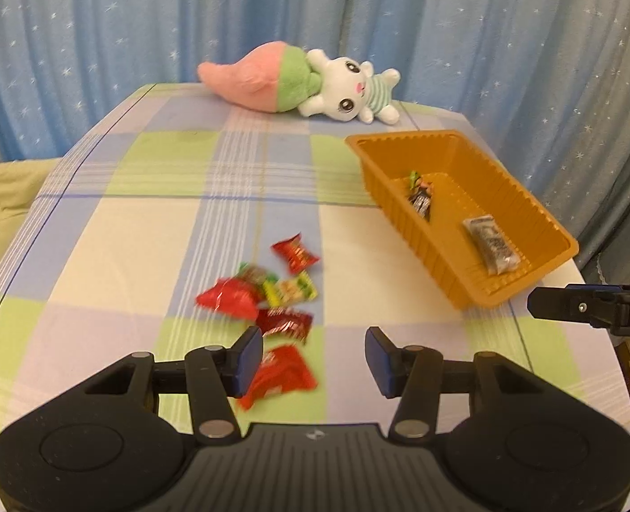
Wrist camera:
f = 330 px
### Find the depth of point (359, 419).
A) 41.0 inches B) 19.9 inches C) 9.6 inches D) 4.7 inches
C

### Find the depth of point (237, 130).
A) 42.7 inches B) 89.2 inches C) 20.5 inches D) 9.8 inches
C

### Find the depth of point (544, 398).
A) 1.5 inches B) 2.4 inches C) 0.9 inches
B

### Find the depth of point (300, 327).
A) 11.3 inches B) 52.1 inches C) 24.2 inches D) 5.2 inches
A

### Find the depth of point (427, 50).
A) 26.1 inches B) 12.5 inches
A

### Find the depth of point (365, 323).
A) 12.1 inches B) 19.0 inches
A

### What's the depth to point (196, 238)?
A) 13.9 inches B) 9.3 inches
A

### How far is point (196, 238) from point (237, 130)?
A) 5.3 inches B) 18.5 inches C) 2.8 inches D) 9.9 inches
D

